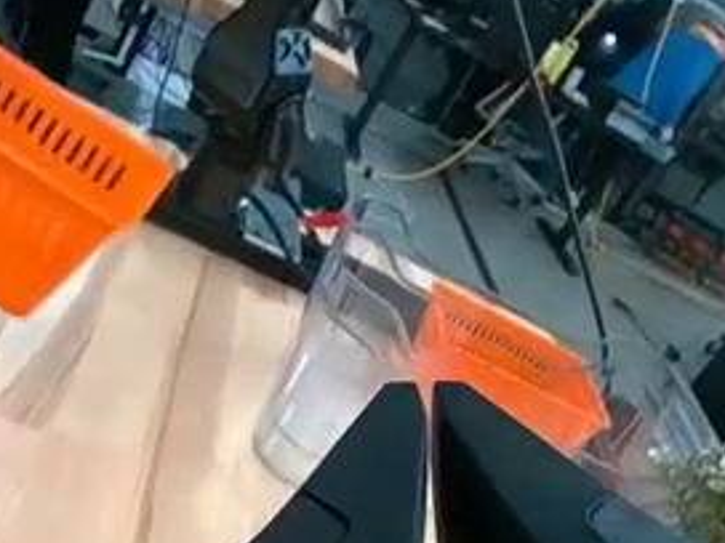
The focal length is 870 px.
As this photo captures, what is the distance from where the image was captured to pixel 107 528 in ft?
1.239

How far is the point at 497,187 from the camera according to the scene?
4.381 metres

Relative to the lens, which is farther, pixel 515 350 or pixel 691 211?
pixel 691 211

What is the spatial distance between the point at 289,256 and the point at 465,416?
0.578 meters

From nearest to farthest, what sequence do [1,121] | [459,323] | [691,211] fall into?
[1,121]
[459,323]
[691,211]

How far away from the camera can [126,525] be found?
0.385 meters

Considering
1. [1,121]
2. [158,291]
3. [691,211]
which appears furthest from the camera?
[691,211]

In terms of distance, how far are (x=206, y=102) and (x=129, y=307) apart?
0.184m

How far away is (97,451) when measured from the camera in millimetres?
414

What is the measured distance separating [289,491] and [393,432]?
0.392 m

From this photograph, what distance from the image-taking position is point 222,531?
0.414 meters

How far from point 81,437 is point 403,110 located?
3.670 meters

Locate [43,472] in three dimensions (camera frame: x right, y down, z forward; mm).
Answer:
(-142, 90, 385)

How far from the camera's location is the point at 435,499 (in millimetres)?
94

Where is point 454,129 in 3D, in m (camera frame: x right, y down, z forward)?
(0.422, -0.651, 3.989)

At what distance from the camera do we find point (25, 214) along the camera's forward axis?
301 mm

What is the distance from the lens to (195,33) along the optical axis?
1.476 metres

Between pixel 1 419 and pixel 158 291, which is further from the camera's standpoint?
pixel 158 291

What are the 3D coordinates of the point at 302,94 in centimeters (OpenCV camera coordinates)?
(-4.4, -13.0, 64.3)

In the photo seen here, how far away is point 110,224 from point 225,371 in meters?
0.239

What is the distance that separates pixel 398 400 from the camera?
98mm

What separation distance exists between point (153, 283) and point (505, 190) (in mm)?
3881

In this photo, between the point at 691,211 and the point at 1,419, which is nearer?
the point at 1,419
